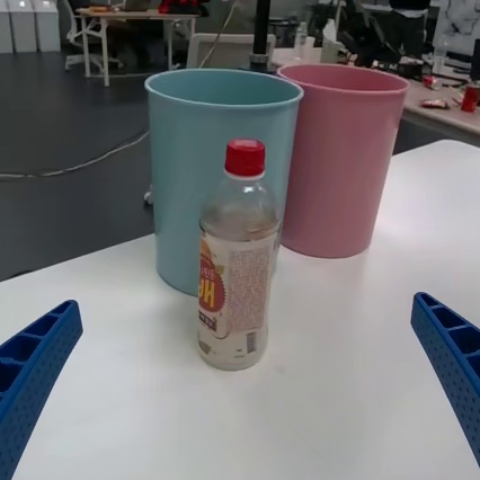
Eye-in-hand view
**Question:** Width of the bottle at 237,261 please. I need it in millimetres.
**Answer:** 65 millimetres

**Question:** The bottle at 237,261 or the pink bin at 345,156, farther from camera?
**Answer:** the pink bin

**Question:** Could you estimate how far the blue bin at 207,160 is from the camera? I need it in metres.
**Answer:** 0.414 metres

